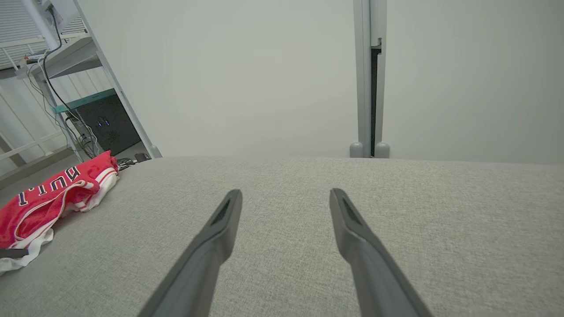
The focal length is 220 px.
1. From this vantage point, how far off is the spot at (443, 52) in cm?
Roughly 45.3 centimetres.
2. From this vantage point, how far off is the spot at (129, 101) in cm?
Roughly 97.6 centimetres.
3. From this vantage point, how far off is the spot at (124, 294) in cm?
Roughly 20.8 centimetres.
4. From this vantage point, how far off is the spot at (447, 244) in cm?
Roughly 17.8 centimetres.
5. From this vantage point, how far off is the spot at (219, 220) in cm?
Roughly 8.8 centimetres.
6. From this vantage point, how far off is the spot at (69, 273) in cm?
Roughly 25.7 centimetres.
